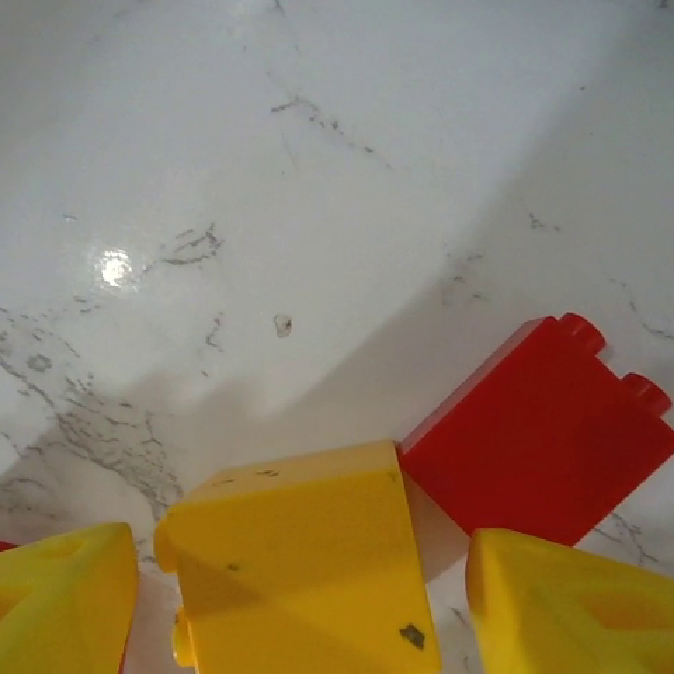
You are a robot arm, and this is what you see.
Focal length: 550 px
> Seen from the camera, in which direction would pushing the red brick at pixel (x=538, y=430) sideways first bring it nearer to the yellow brick at pixel (x=280, y=520): left or right?
Left
> Imagine looking back at the camera from the far side of the scene. Would the yellow brick at pixel (x=280, y=520) be on your right or left compared to the red brick at pixel (x=538, y=430)?
Right
